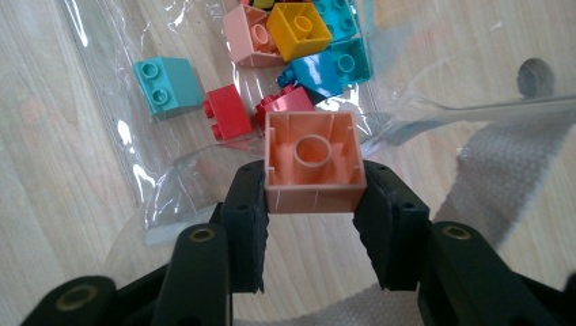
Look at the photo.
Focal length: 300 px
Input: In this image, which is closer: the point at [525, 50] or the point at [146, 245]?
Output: The point at [146, 245] is closer.
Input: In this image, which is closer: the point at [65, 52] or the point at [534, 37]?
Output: The point at [65, 52] is closer.
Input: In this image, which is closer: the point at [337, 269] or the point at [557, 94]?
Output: The point at [337, 269] is closer.
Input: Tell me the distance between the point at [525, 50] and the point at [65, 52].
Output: They're about 39.0 cm apart.
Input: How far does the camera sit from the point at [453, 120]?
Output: About 26.2 cm.
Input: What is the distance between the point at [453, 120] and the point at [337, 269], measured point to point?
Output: My estimate is 16.6 cm.
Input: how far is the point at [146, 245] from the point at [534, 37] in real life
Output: Somewhere around 39.6 cm.
